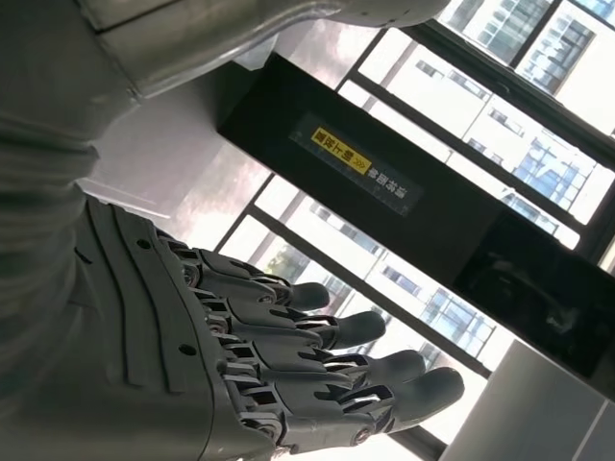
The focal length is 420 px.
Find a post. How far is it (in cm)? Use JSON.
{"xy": [418, 206], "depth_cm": 56.9}
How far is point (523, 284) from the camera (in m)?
0.56
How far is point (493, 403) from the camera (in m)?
2.07
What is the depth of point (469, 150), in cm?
258.3
